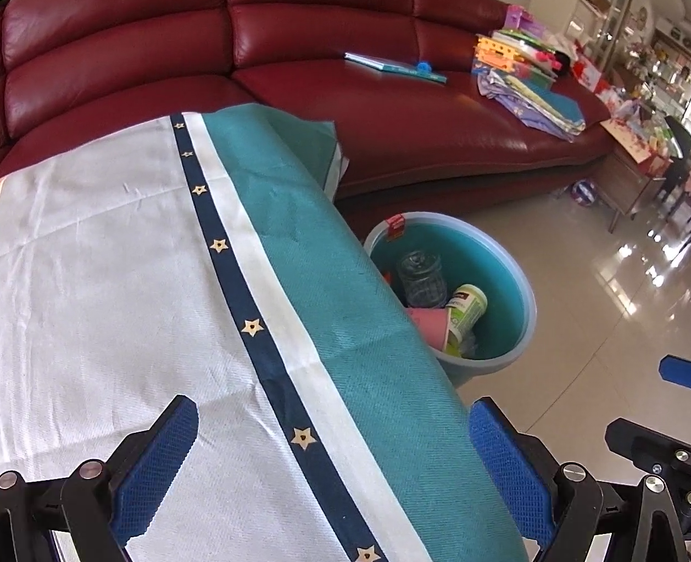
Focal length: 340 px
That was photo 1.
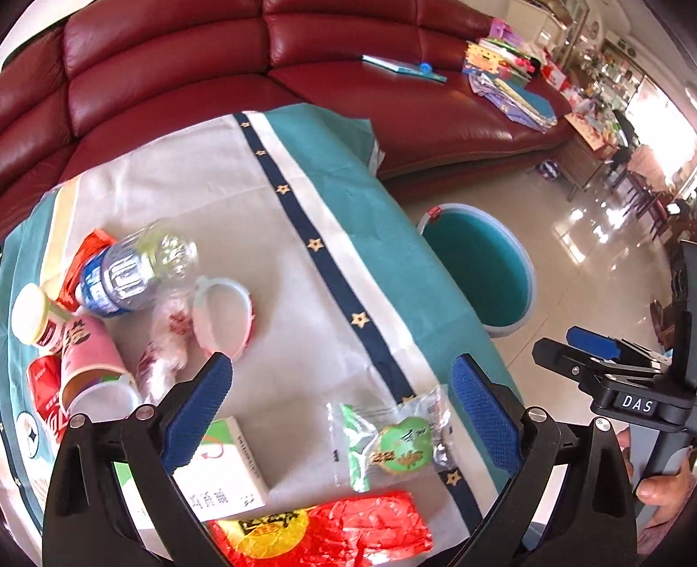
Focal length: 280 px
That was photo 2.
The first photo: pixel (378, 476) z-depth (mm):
189
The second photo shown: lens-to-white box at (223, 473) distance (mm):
142
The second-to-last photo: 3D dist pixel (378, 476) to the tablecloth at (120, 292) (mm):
246
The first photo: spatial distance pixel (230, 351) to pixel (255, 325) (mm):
27
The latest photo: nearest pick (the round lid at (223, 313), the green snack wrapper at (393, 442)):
green snack wrapper
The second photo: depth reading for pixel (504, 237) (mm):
436
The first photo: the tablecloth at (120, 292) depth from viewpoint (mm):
238
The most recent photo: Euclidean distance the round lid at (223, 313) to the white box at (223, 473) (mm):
138
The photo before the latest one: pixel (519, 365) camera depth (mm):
835
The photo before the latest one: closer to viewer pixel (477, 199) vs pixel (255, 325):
pixel (255, 325)
